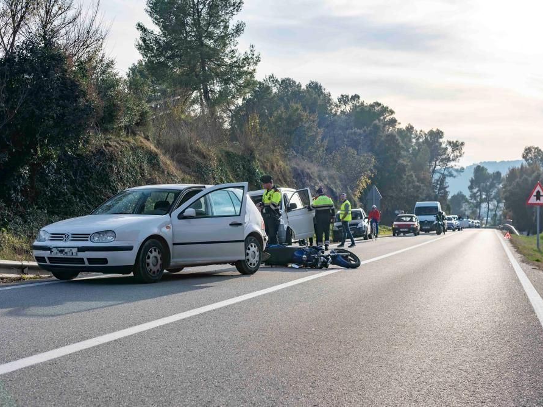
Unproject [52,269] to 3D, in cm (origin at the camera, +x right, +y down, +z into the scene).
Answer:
(-325, 98, 1076)

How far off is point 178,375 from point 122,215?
6.55 metres

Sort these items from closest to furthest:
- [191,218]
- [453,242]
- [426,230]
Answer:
[191,218] → [453,242] → [426,230]

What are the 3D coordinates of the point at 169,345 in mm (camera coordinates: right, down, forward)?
(-851, 1178, 6028)

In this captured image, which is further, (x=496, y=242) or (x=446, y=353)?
(x=496, y=242)

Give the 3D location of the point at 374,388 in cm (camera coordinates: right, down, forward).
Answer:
(67, 121, 474)

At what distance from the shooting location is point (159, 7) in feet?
144

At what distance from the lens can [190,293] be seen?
9.83m

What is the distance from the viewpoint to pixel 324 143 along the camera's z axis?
5800 centimetres

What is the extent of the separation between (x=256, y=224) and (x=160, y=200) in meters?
2.15

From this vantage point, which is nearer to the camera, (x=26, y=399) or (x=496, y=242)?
(x=26, y=399)

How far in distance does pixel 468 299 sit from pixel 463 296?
376 mm

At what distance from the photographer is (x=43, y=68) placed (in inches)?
630

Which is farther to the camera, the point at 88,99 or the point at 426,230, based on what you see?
the point at 426,230

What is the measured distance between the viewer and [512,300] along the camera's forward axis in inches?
392

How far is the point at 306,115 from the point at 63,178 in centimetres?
4012

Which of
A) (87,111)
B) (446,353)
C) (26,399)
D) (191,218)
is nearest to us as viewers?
(26,399)

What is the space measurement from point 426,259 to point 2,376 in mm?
15592

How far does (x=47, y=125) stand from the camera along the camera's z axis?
1599 centimetres

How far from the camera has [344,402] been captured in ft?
14.4

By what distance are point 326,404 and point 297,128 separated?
175 feet

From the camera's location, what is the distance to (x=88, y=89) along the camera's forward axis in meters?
16.6

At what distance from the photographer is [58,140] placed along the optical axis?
53.9 feet
